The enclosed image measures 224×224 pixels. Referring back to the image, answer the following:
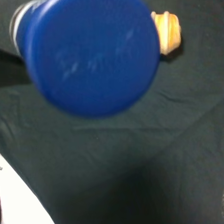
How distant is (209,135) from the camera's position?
0.415m

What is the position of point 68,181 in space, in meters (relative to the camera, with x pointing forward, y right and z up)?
(0.440, -0.067, -0.107)

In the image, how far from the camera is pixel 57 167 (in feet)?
1.470

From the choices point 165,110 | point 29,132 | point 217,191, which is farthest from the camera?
point 29,132

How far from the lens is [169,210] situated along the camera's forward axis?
1.326 feet

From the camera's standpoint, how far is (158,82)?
0.445 m

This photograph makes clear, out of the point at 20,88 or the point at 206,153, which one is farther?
the point at 20,88

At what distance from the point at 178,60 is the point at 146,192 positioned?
0.202 m

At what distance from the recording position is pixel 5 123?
48.3 centimetres

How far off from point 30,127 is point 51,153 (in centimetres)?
5.9

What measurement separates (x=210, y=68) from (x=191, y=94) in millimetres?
46

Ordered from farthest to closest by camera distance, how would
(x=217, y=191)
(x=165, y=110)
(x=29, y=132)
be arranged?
(x=29, y=132), (x=165, y=110), (x=217, y=191)

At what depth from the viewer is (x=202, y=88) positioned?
431mm

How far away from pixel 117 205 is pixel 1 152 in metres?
0.215

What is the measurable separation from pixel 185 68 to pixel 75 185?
0.243m

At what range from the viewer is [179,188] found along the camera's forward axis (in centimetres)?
40.8

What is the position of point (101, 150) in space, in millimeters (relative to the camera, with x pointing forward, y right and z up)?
(441, -16, -59)

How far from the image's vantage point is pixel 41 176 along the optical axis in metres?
0.450

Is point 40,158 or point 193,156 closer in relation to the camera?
point 193,156

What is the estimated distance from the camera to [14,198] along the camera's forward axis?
23.08 inches

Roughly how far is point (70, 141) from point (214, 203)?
0.737 ft

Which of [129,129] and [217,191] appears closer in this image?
[217,191]

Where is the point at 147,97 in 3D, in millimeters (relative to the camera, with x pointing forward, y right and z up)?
(444, 55, 22)
